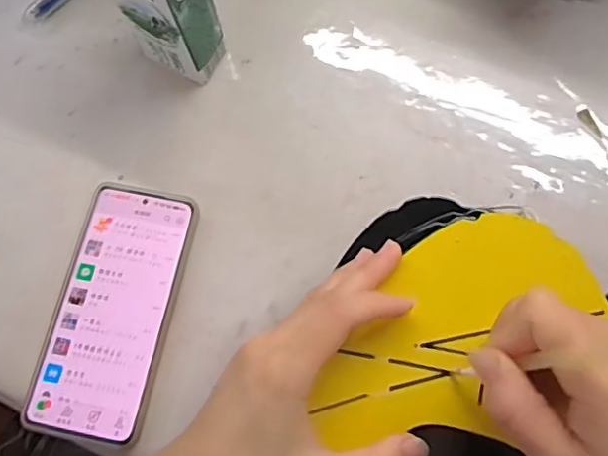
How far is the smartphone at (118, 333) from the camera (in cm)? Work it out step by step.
Edge pixels: (147, 190), (76, 443)
True size across the line of sight ~ 17.8 cm
Size in the image = sqrt((147 - 76)**2 + (443 - 190)**2) = 263 px
Focal length ~ 570 px
Depth = focal length * true size / size in the image = 570 * 17.8 / 263 = 38.6 cm
